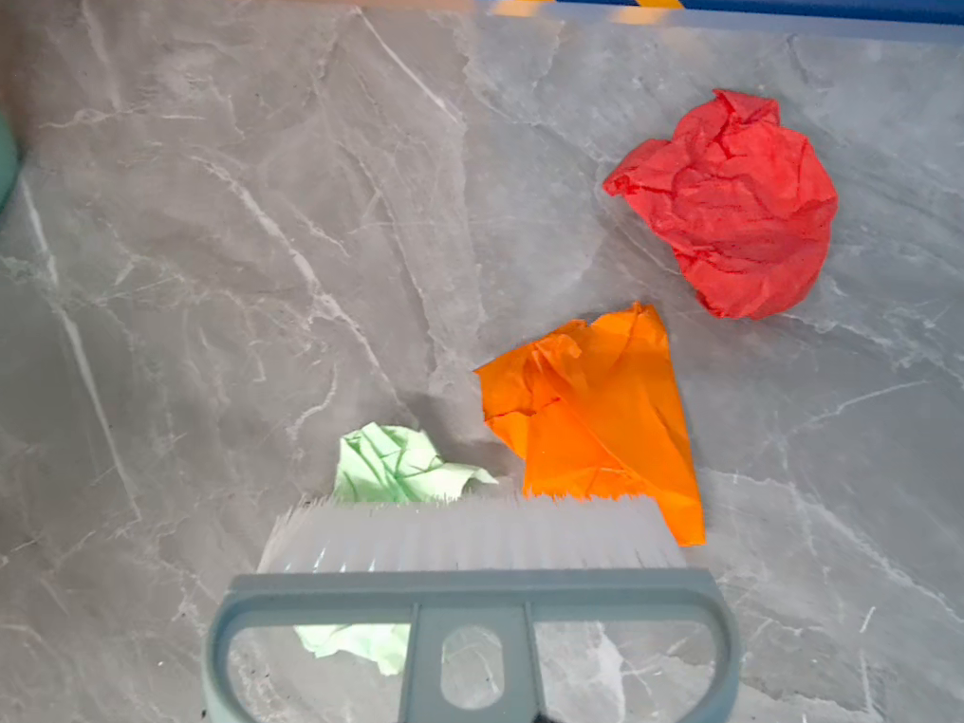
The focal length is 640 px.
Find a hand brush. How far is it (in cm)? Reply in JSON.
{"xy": [473, 592], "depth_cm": 11.2}
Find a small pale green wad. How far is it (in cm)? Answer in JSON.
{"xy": [388, 464], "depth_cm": 28.8}
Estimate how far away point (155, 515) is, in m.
0.313
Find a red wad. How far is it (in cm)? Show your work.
Pixel: (730, 200)
Edge pixels: (676, 128), (811, 287)
Apparent size = sqrt((811 - 676)^2 + (287 - 128)^2) = 209 px
True size ≈ 9.7 cm
Distance from the camera = focal length * true size / apparent size = 640 * 9.7 / 209 = 29.7 cm
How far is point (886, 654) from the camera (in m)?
0.254
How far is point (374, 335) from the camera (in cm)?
33.3
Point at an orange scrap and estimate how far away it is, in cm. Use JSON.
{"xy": [602, 423], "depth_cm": 28.8}
